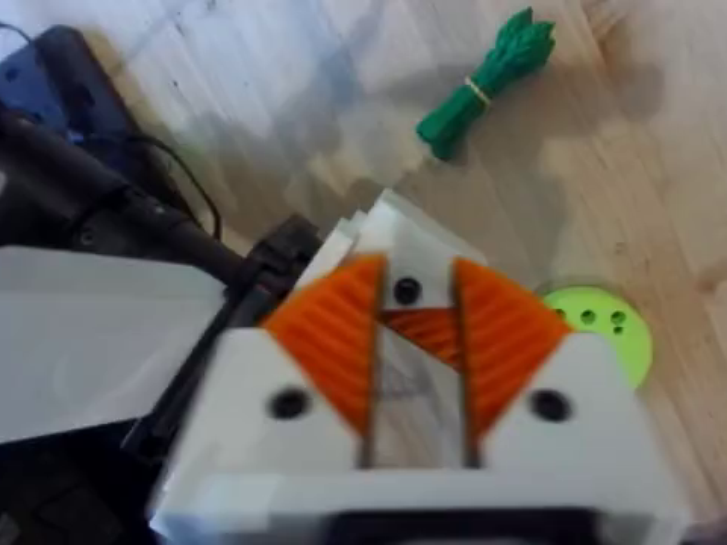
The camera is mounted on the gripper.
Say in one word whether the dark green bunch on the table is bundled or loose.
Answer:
Bundled
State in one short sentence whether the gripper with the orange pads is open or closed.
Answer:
The gripper looks partly open, with a gap between its orange pads.
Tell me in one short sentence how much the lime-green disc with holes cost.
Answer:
I can't tell from the photo what the lime-green disc cost.
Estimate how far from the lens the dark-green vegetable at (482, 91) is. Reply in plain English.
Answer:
It's about 333 mm away.
